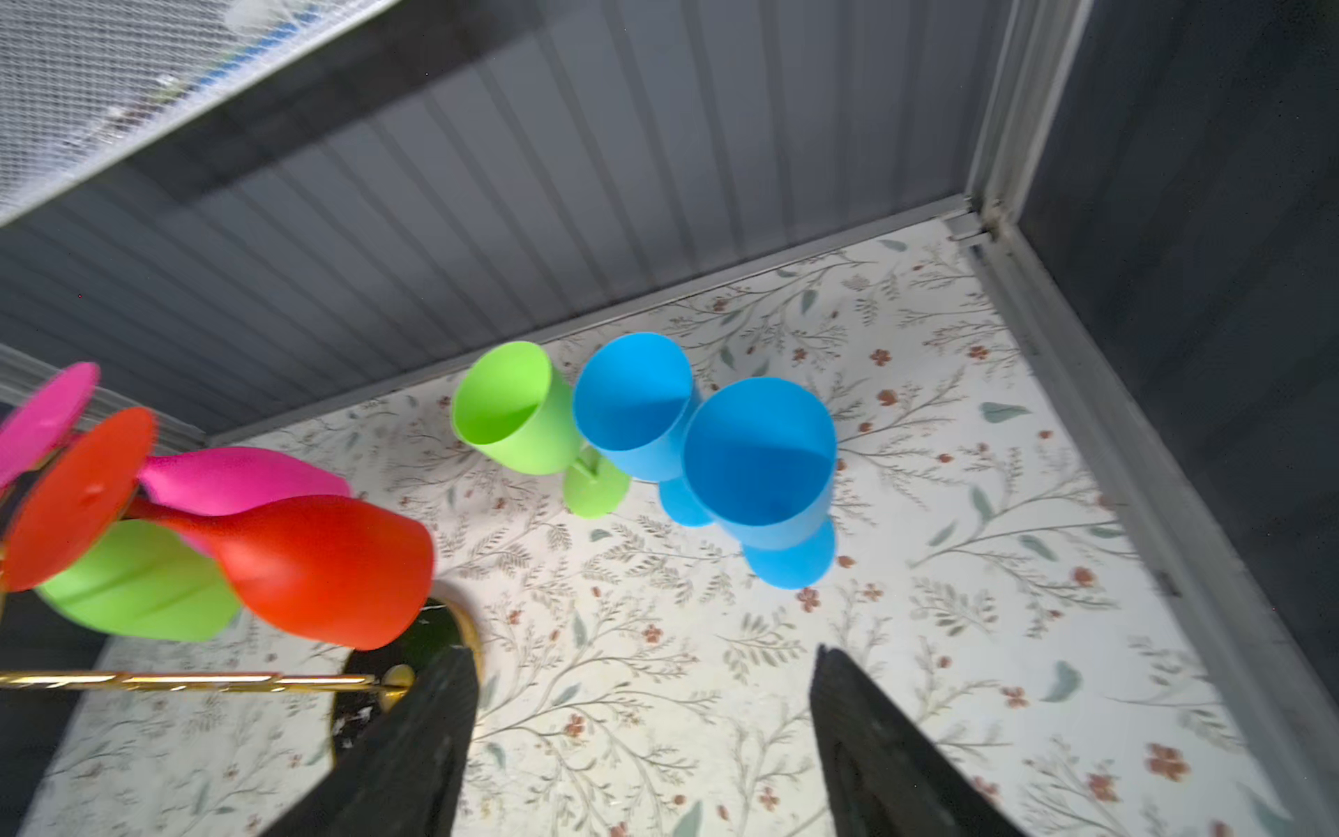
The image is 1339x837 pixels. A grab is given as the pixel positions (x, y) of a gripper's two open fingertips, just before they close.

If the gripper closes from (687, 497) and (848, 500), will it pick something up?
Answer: Yes

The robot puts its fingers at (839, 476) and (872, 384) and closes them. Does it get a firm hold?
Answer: No

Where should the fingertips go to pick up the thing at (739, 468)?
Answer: [[708, 524], [847, 490]]

